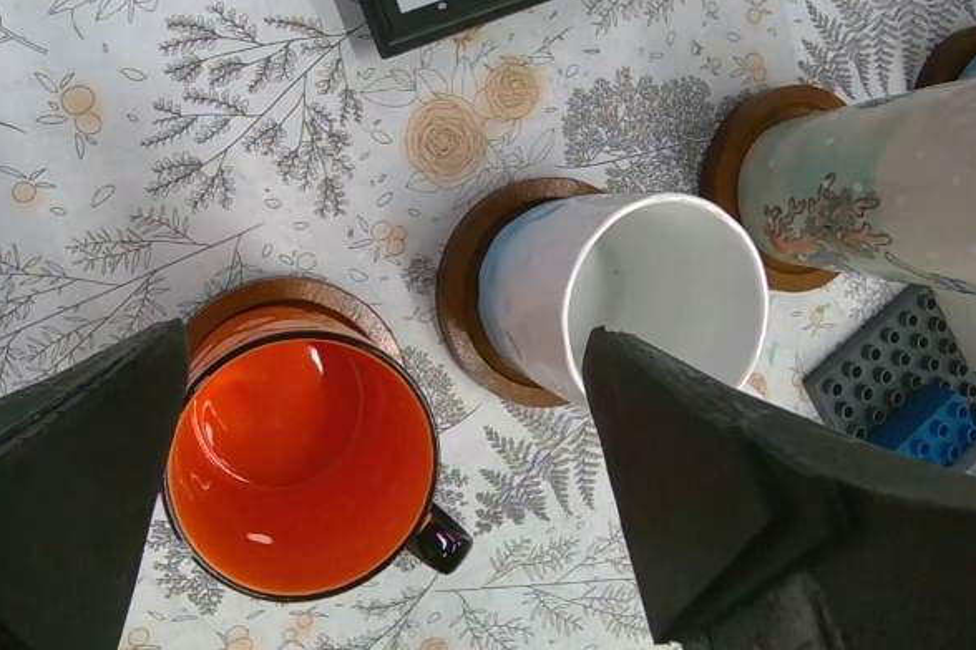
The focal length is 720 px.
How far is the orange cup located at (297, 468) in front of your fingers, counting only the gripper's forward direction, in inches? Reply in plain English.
Only counting the approach direction, the orange cup located at (297, 468) is forward of the fingertip plane by 1.8 inches.
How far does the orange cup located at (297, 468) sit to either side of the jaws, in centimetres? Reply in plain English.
For the fingers to line up with the orange cup located at (297, 468), the hand should shift 4.1 centimetres left.
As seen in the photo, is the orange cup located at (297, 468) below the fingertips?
Yes.
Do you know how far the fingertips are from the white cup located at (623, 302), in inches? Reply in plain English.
Straight-line range from the fingertips to the white cup located at (623, 302): 8.7 inches.
